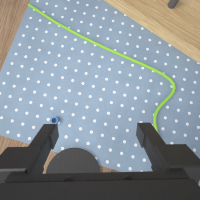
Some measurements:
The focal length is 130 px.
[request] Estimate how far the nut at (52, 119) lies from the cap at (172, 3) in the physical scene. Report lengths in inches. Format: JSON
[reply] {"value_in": 12.3}
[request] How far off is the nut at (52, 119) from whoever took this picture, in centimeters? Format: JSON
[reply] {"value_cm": 23.0}
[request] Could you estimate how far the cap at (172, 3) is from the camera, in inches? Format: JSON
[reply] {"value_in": 10.1}
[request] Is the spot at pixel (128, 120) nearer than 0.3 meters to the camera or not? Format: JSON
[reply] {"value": true}
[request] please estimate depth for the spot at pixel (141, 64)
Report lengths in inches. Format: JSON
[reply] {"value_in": 9.7}
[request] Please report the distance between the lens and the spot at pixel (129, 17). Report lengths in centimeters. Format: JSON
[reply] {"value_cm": 26.6}
